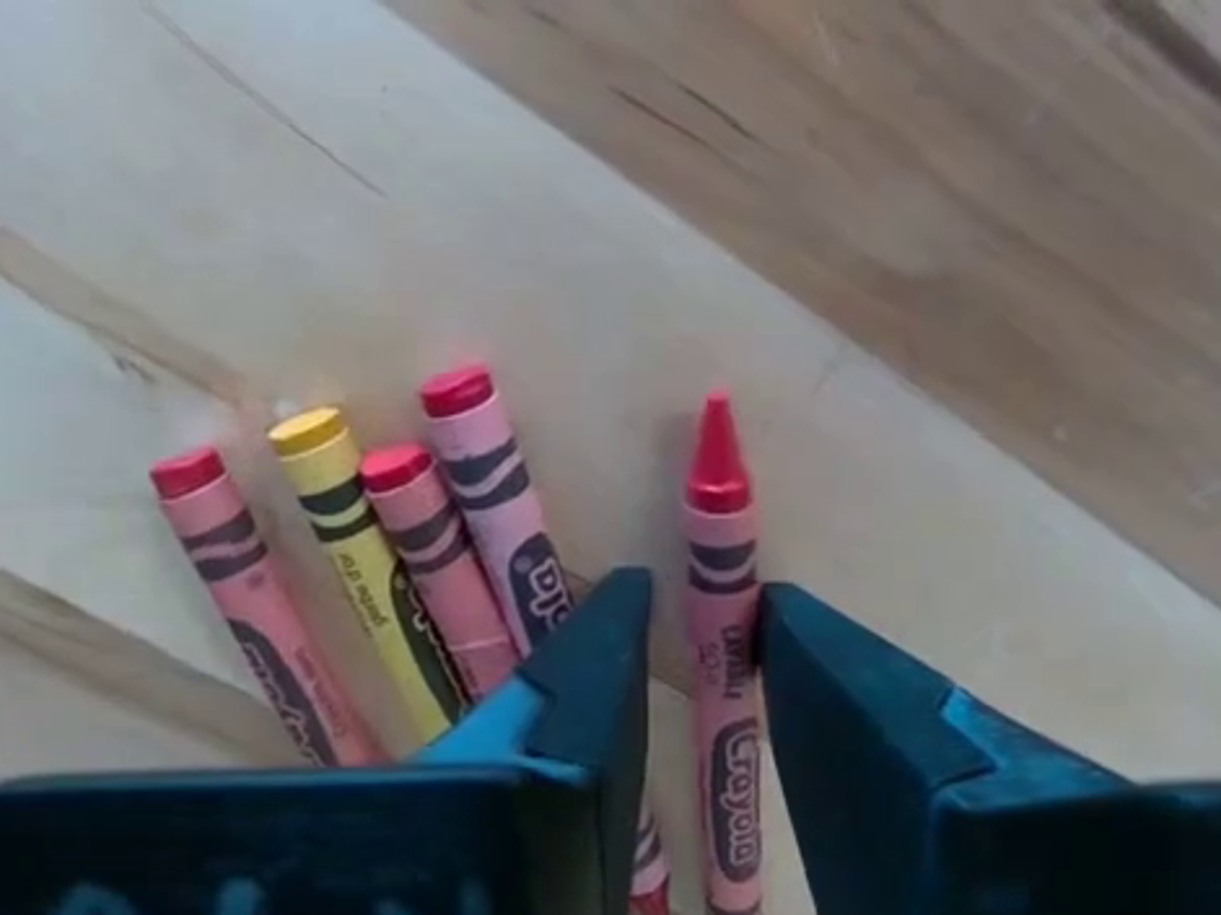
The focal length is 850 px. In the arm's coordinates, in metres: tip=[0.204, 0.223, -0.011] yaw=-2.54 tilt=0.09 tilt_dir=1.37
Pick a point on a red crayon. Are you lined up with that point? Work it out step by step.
Red crayon: at (716, 522)
Going straight down, the gripper lands at: (721, 610)
Gap right in the picture ≈ -0.001 m
Gap up in the picture ≈ 0.016 m
Picture right, in the arm's axes = (cos(yaw), sin(yaw)) = (cos(-2.54), sin(-2.54)) = (-0.824, -0.566)
Picture up, in the arm's axes = (-sin(yaw), cos(yaw)) = (0.566, -0.824)
Move = gap right · picture right + gap up · picture up = -0.001 · (-0.824, -0.566) + 0.016 · (0.566, -0.824) = (0.010, -0.013) m
New position = tip + move = (0.204, 0.223) + (0.010, -0.013) = (0.214, 0.210) m
Distance to move = √(0.010² + (-0.013)²) = 0.016 m
Lined up (within 0.02 m)? 0.016 < 0.02, so yes
